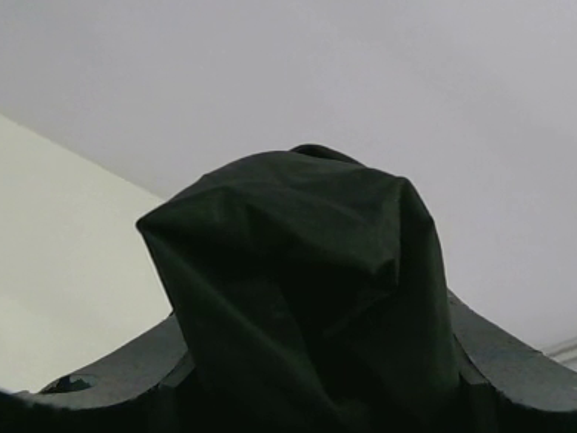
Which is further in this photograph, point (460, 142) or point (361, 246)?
point (460, 142)

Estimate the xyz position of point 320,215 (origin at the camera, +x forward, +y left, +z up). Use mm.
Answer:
(83, -4, 0)

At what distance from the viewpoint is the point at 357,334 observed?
0.083m

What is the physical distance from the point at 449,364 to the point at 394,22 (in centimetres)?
48.6

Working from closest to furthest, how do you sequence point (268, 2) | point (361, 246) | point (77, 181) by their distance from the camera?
point (361, 246) → point (268, 2) → point (77, 181)

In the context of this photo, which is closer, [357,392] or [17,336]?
[357,392]

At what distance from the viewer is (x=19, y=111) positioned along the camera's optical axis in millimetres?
646

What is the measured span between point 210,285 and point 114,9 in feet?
1.689

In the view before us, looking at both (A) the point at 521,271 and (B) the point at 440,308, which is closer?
(B) the point at 440,308

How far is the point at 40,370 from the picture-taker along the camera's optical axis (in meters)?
0.571

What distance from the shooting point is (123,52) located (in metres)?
0.572

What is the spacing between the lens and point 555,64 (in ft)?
1.782

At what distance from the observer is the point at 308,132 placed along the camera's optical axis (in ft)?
2.080

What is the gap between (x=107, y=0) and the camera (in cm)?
53.0

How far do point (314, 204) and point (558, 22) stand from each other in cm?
52.0

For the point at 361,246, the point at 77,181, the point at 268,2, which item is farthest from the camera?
the point at 77,181

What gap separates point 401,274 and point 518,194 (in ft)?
2.130

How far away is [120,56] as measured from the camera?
577 millimetres

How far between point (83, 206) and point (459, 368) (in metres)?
0.651

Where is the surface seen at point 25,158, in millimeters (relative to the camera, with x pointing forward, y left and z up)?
(662, 290, 63)

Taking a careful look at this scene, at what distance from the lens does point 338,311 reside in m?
0.083

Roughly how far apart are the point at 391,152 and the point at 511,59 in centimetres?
16.4

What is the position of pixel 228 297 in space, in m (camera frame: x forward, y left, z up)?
(0.083, 0.009, -0.012)
